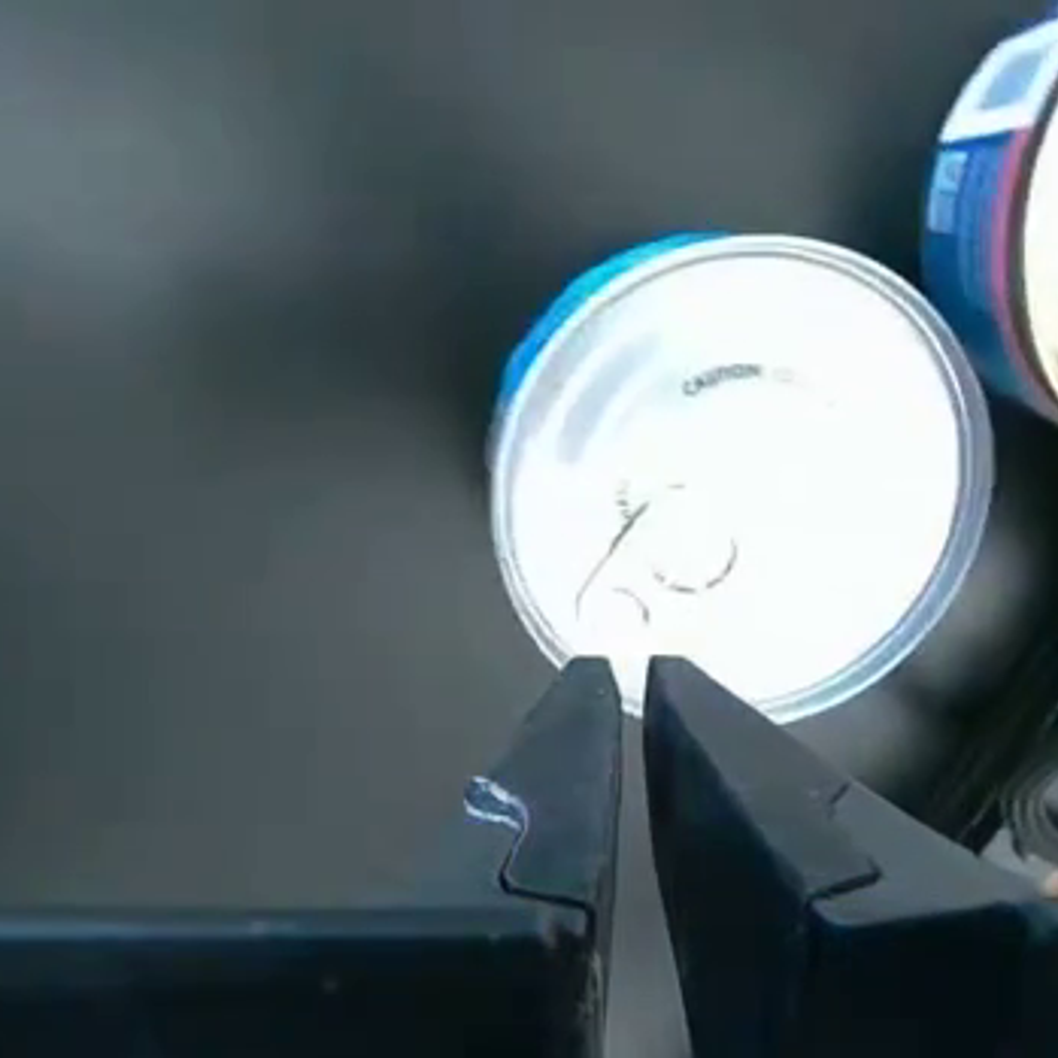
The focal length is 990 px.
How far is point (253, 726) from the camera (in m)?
0.203
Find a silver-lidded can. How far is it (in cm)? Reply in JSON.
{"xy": [738, 450], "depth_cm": 16.2}
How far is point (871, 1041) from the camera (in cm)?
5.0
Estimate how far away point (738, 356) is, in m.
0.156
